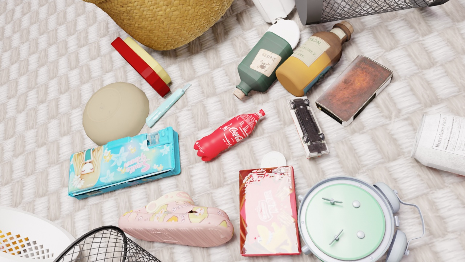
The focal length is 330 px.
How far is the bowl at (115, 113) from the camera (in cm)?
70.6
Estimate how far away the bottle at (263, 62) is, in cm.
62.5
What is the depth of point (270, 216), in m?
0.508
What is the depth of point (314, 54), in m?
0.566
